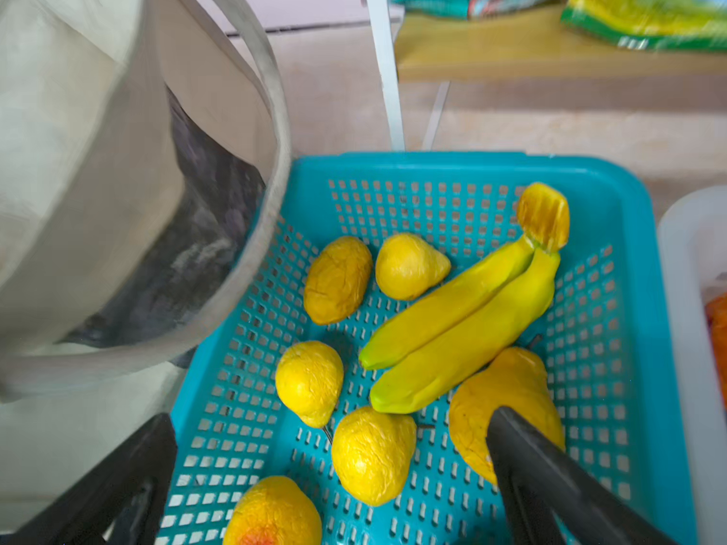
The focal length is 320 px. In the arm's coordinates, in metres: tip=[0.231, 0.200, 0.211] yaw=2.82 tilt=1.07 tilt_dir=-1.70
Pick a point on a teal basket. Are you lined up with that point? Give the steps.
Teal basket: pixel (433, 168)
Where the gripper would land if lowered straight down: (406, 448)
Offset right in the image ≈ 0.053 m
Offset up in the image ≈ 0.164 m
Image right, in the arm's axes = (cos(yaw), sin(yaw)) = (cos(2.82), sin(2.82)) = (-0.949, 0.316)
Image up, in the arm's axes = (-sin(yaw), cos(yaw)) = (-0.316, -0.949)
Move = offset right × image right + offset up × image up = 0.053 × (-0.949, 0.316) + 0.164 × (-0.316, -0.949) = (-0.102, -0.139) m
Target = tip + move = (0.231, 0.200) + (-0.102, -0.139) = (0.129, 0.061) m
Length of the move = √((-0.102)² + (-0.139)²) = 0.172 m
Lined up (within 0.02 m)? 0.172 ≥ 0.02, so no
